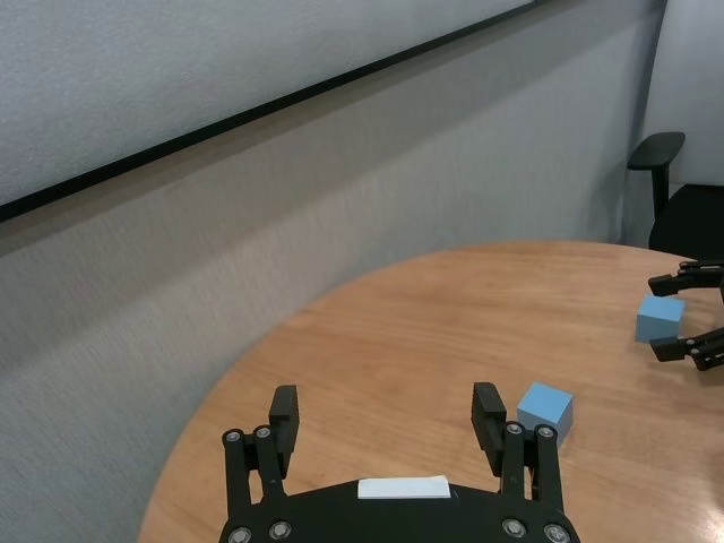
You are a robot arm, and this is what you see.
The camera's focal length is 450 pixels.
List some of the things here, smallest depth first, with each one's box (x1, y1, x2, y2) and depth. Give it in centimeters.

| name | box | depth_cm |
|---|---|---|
| blue cube | [517, 382, 574, 446] | 32.4 |
| blue cube | [636, 295, 686, 343] | 36.5 |
| black office chair | [628, 132, 724, 260] | 107.5 |

